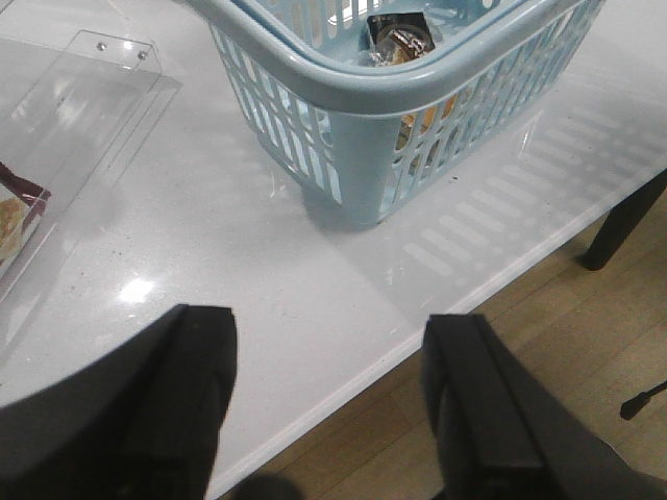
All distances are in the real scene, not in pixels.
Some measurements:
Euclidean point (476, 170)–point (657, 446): 37.8 inches
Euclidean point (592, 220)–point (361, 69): 10.4 inches
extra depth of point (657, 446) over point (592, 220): 25.4 inches
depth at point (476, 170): 17.1 inches
